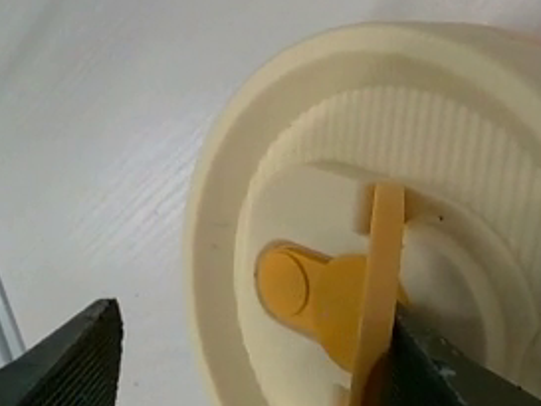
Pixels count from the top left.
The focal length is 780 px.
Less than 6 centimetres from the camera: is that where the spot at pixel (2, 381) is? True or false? False.
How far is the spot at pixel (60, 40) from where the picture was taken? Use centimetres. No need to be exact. 33 centimetres.
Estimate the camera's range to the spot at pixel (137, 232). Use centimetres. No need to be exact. 31 centimetres.
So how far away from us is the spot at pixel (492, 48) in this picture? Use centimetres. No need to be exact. 13 centimetres.
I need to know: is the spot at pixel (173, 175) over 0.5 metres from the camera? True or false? False.
